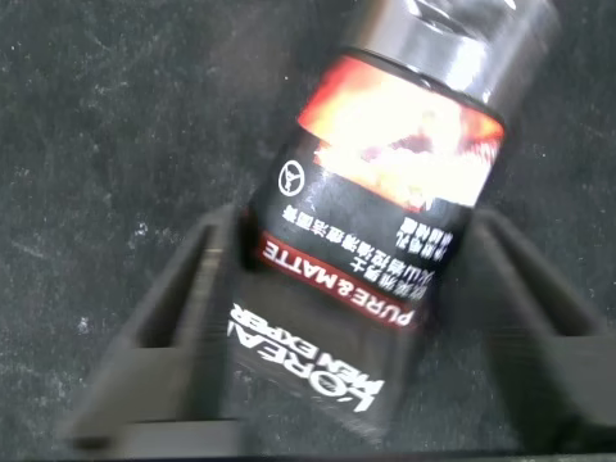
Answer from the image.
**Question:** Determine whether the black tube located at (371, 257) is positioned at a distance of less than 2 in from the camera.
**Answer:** No

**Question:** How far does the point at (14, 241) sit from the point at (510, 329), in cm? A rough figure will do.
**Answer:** 16 cm

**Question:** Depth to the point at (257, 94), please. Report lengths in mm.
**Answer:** 138 mm

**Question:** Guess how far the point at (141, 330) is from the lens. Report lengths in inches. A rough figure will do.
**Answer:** 3 in

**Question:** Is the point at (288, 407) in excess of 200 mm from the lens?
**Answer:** No

